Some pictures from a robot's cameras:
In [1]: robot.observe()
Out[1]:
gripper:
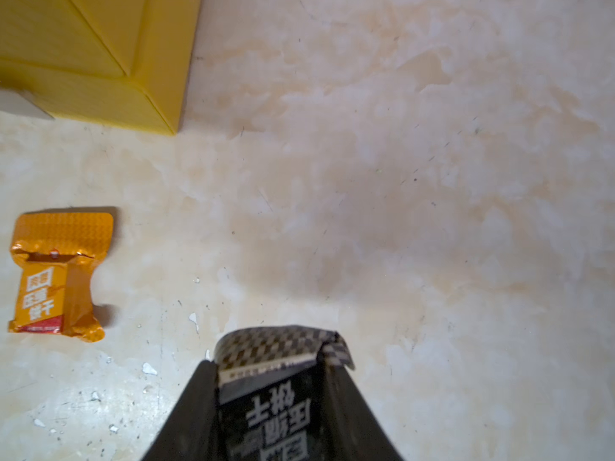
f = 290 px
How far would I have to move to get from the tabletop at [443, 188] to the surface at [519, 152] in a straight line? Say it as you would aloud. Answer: Seven centimetres
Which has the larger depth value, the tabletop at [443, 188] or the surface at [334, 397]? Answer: The tabletop at [443, 188]
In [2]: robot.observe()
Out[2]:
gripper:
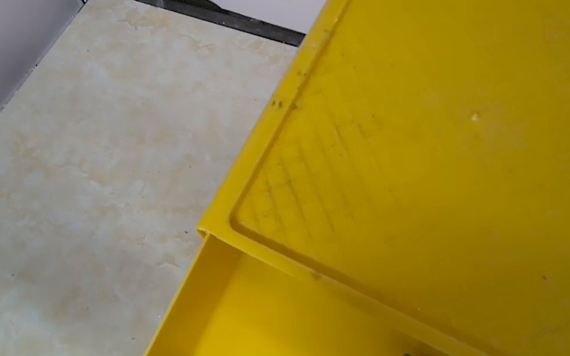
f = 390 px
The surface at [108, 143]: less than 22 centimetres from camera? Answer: No
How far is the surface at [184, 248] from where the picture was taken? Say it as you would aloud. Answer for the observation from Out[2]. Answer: Forty centimetres
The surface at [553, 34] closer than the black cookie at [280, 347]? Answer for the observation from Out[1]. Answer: No
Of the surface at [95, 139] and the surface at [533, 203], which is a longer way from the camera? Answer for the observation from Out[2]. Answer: The surface at [95, 139]
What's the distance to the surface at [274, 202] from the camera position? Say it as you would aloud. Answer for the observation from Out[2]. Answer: Eighteen centimetres
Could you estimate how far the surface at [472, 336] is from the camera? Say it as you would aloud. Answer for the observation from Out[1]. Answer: Twenty-three centimetres
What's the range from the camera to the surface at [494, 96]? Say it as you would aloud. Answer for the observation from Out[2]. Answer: Nineteen centimetres
